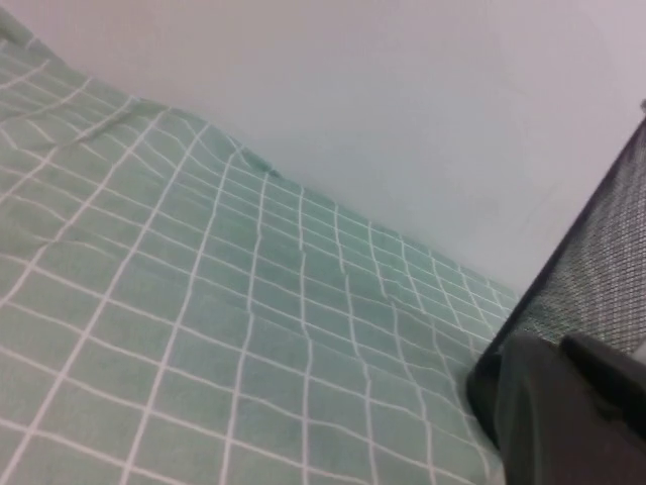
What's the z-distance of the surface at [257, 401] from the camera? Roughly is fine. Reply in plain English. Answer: The depth of the surface at [257, 401] is 0.37 m.
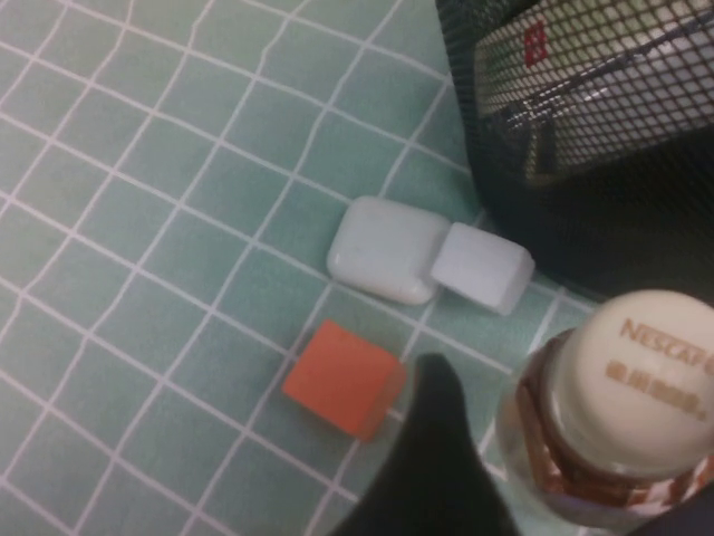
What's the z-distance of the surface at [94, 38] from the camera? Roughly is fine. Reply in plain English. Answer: The depth of the surface at [94, 38] is 0.36 m.
